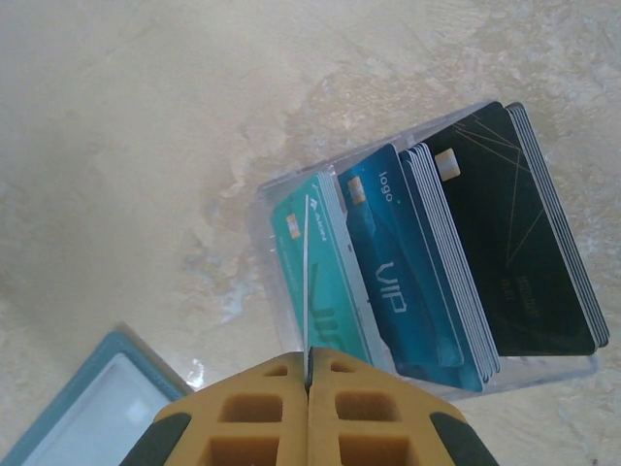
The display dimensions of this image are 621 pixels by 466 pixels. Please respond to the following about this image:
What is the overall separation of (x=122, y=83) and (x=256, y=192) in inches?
4.27

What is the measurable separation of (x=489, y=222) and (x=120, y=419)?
8.09 inches

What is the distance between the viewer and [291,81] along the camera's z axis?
21.7 cm

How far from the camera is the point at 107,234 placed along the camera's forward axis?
22.0 cm

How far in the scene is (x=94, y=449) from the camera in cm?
20.3

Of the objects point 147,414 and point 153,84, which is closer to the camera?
point 147,414

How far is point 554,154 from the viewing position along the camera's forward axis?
0.646ft

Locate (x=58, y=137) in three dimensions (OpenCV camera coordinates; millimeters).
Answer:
(-151, -57, 230)

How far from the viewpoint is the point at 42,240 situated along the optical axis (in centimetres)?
22.4

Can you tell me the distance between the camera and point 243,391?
72mm

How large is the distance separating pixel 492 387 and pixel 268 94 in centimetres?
19.6

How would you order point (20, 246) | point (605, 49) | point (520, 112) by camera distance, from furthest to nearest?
1. point (20, 246)
2. point (605, 49)
3. point (520, 112)

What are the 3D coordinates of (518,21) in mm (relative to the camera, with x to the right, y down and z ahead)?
(114, -113, 206)

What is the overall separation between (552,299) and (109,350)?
213 millimetres

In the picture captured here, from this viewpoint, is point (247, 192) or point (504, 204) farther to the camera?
point (247, 192)

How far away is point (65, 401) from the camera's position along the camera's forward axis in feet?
0.685

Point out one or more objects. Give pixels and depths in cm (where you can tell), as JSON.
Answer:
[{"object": "stacked cards", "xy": [388, 263], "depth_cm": 15.5}, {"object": "clear tray", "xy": [291, 185]}, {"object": "credit card", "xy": [312, 291], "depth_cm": 16.8}]

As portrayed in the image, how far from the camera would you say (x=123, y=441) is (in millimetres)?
201
